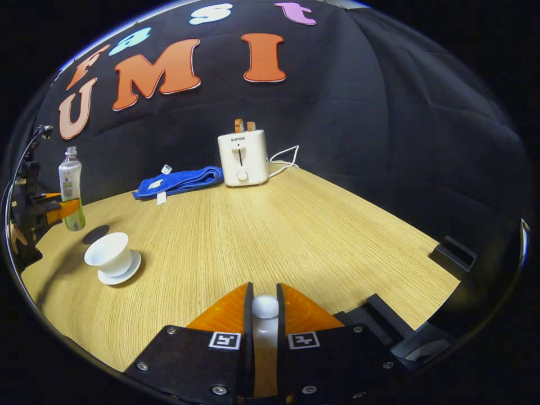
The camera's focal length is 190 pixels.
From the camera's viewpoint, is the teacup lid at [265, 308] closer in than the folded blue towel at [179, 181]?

yes

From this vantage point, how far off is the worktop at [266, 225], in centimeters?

31.0cm

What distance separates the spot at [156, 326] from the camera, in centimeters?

11.4cm

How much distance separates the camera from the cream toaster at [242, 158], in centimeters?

48.5cm

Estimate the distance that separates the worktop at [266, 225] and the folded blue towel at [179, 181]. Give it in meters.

0.393m

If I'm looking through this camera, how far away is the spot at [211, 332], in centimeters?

6.3cm

